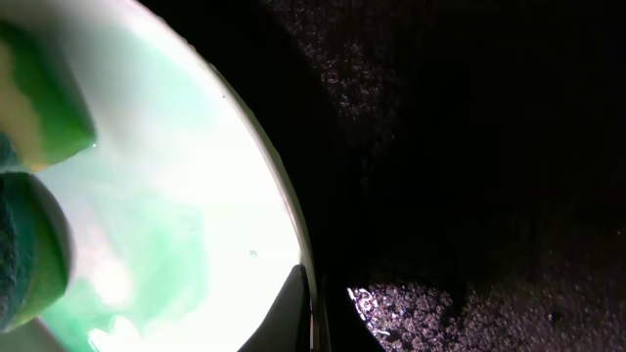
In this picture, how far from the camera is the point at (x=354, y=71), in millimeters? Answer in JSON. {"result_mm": 78}
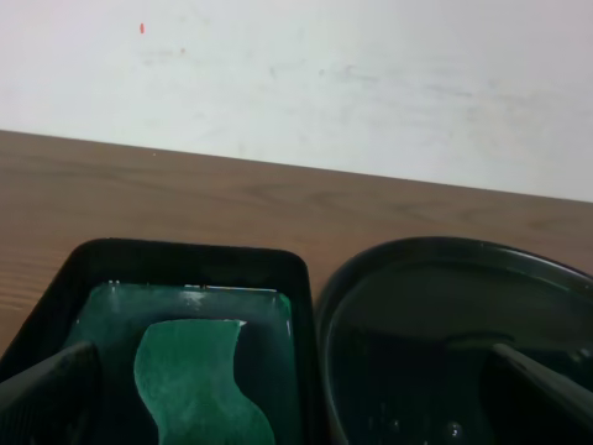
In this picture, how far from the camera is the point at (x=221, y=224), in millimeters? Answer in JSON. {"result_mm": 444}
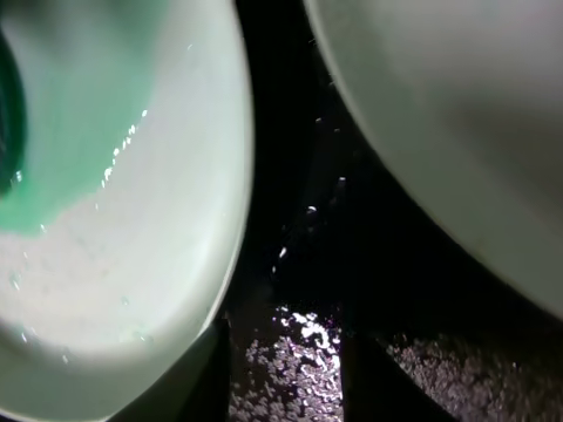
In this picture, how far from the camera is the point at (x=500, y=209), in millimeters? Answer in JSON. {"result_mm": 83}
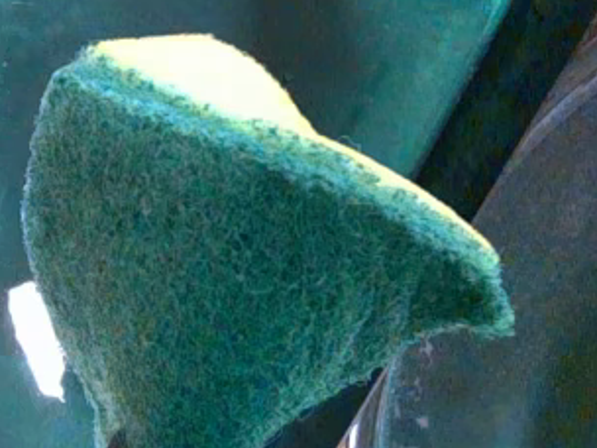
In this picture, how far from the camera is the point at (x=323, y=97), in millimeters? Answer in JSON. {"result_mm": 219}
